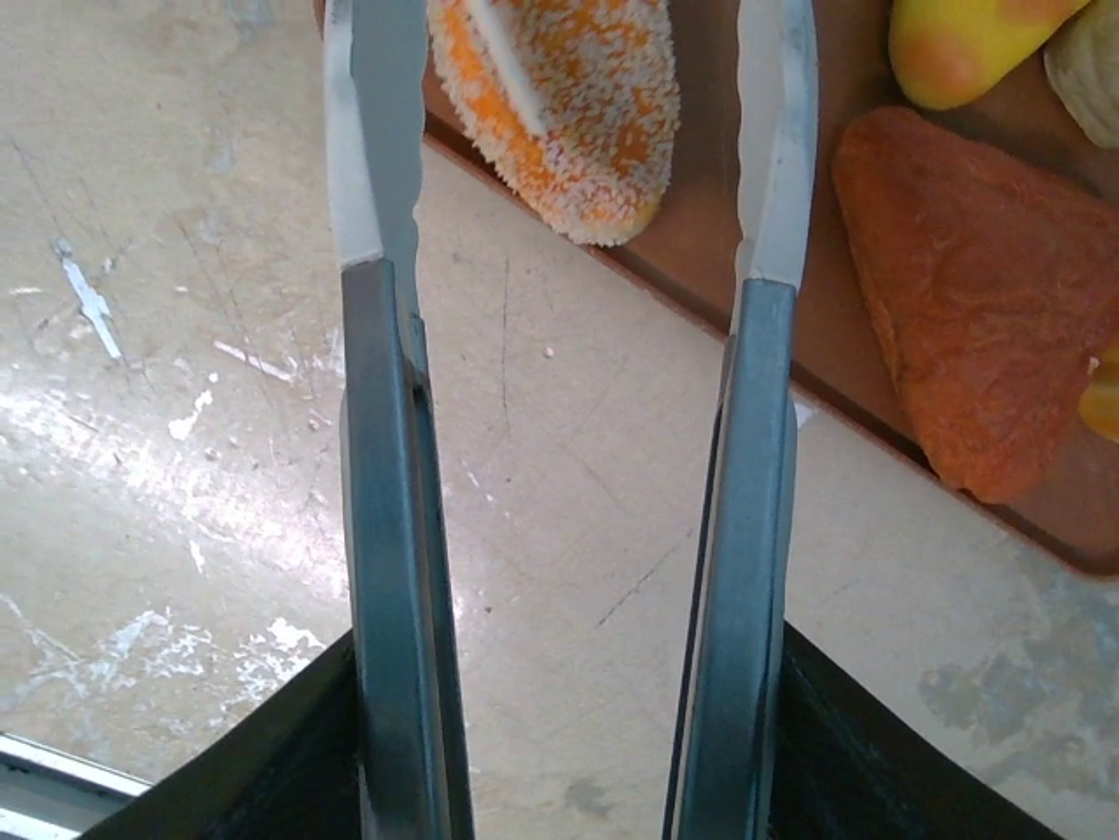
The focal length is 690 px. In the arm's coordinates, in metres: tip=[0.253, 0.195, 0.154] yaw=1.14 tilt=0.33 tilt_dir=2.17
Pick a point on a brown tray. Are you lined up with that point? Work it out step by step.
Brown tray: pixel (686, 252)
Spot straight below the gripper: (498, 427)
Gap right in the image ≈ 0.065 m
Gap up in the image ≈ 0.059 m
Image right, in the arm's axes = (cos(yaw), sin(yaw)) = (cos(1.14), sin(1.14)) = (0.418, 0.909)
Image up, in the arm's axes = (-sin(yaw), cos(yaw)) = (-0.909, 0.418)
Move = gap right × image right + gap up × image up = 0.065 × (0.418, 0.909) + 0.059 × (-0.909, 0.418) = (-0.026, 0.084) m
Goal = tip + move = (0.253, 0.195) + (-0.026, 0.084) = (0.227, 0.279) m
Distance to move = √((-0.026)² + 0.084²) = 0.088 m
Lined up (within 0.02 m)? 0.088 ≥ 0.02, so no
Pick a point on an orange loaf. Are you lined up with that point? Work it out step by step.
Orange loaf: pixel (562, 88)
Spot straight below the gripper: (498, 427)
Gap right in the image ≈ 0.016 m
Gap up in the image ≈ 0.097 m
Image right, in the arm's axes = (cos(yaw), sin(yaw)) = (cos(1.14), sin(1.14)) = (0.418, 0.909)
Image up, in the arm's axes = (-sin(yaw), cos(yaw)) = (-0.909, 0.418)
Move = gap right × image right + gap up × image up = 0.016 × (0.418, 0.909) + 0.097 × (-0.909, 0.418) = (-0.081, 0.055) m
Goal = tip + move = (0.253, 0.195) + (-0.081, 0.055) = (0.172, 0.250) m
Distance to move = √((-0.081)² + 0.055²) = 0.098 m
Lined up (within 0.02 m)? 0.098 ≥ 0.02, so no
